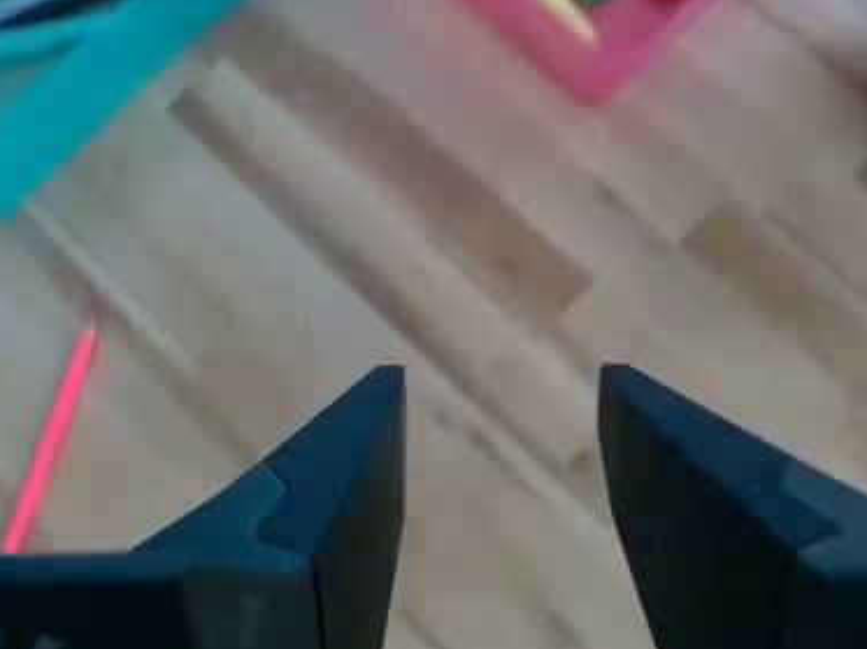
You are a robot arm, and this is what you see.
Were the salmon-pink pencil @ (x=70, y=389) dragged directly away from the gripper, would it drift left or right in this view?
left
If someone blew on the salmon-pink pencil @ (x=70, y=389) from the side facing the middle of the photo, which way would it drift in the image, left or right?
left
